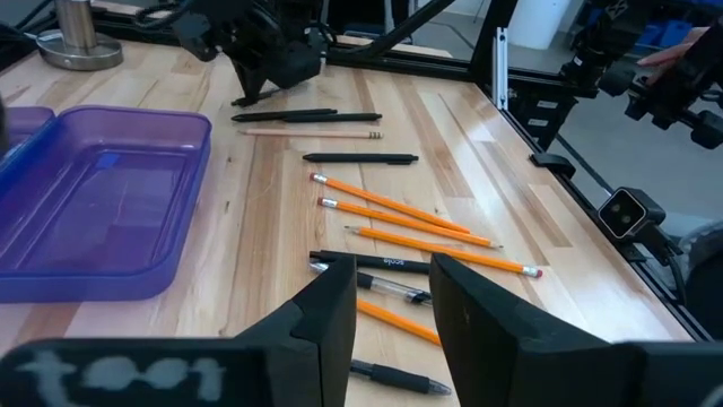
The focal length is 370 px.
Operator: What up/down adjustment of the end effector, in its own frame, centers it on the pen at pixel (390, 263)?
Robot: down 98 mm
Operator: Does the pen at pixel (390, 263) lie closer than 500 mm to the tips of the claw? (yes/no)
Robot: yes
